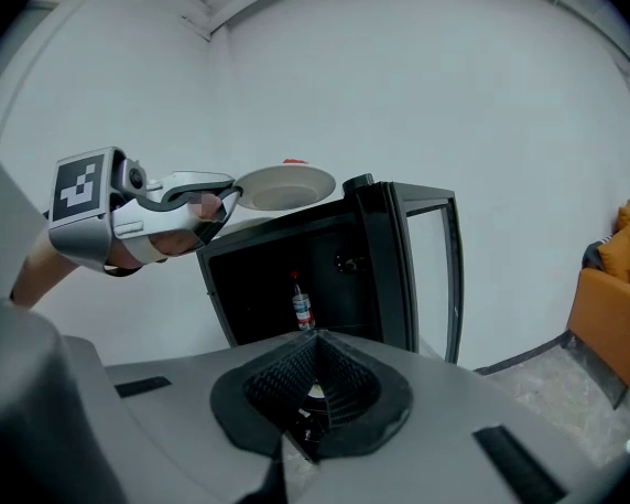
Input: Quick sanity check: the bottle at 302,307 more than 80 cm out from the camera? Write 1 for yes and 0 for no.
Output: 0
